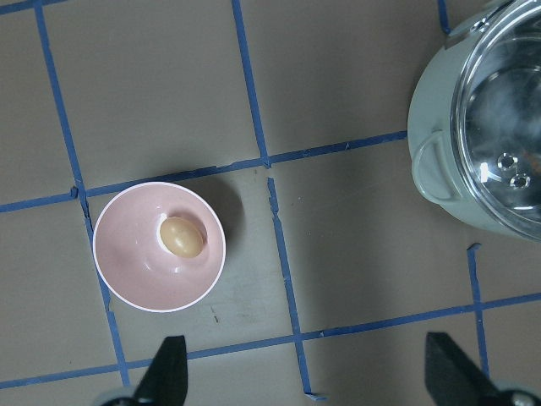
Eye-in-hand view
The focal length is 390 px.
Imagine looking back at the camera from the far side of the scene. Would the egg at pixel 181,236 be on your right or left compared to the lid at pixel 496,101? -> Right.
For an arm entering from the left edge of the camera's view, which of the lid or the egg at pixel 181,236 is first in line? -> The egg.
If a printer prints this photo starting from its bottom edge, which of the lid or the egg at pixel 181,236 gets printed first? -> The egg.
